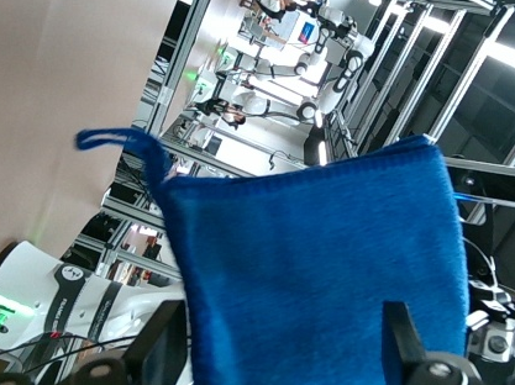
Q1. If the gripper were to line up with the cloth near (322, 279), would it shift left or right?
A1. Right, no doubt.

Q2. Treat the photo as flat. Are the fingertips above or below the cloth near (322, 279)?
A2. The fingertips appear below the cloth near (322, 279) in the photo.

